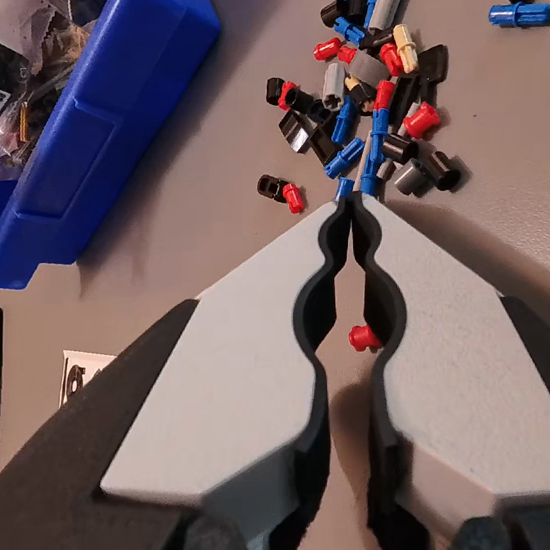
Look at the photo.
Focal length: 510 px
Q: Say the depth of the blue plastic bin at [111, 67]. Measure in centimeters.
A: 23.3 cm
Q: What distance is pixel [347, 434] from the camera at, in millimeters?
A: 149 mm
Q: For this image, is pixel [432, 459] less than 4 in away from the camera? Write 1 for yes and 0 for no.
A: 1
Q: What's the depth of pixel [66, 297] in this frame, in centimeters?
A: 36.1 cm
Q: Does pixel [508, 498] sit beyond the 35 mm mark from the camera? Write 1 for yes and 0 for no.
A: 1
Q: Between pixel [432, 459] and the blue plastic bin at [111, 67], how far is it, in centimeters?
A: 22.2 cm
